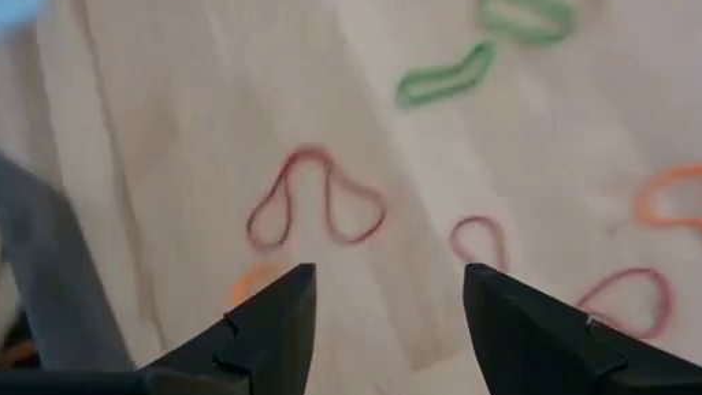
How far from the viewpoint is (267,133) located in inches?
12.60

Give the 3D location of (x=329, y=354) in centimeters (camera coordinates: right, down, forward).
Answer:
(-1.3, 9.6, 26.8)

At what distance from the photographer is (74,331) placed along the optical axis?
0.263 metres

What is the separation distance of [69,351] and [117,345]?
0.036 m

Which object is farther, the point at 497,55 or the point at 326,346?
the point at 497,55

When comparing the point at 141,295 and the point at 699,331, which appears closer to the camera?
the point at 699,331

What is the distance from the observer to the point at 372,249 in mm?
285

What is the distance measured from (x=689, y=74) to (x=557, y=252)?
15.5 centimetres

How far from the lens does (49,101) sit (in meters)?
0.351

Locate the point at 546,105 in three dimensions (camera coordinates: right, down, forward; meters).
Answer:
(0.133, -0.062, 0.303)

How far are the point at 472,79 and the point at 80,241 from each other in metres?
0.299

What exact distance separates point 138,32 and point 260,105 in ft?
0.434

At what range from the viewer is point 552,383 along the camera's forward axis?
0.226ft

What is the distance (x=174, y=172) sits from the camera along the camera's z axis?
318 millimetres

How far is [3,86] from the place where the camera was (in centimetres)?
36.1

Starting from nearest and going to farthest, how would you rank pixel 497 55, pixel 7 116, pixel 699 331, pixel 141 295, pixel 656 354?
pixel 656 354 < pixel 699 331 < pixel 141 295 < pixel 497 55 < pixel 7 116

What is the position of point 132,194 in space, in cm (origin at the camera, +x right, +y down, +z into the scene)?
(-15.7, -0.2, 31.6)

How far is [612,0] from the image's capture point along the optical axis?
0.322 m

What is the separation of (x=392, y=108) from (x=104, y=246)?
0.223m

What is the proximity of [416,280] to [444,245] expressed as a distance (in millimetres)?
28

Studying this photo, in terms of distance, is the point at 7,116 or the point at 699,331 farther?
the point at 7,116

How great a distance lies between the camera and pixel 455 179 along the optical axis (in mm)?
294

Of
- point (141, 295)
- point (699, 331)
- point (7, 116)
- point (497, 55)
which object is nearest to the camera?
point (699, 331)
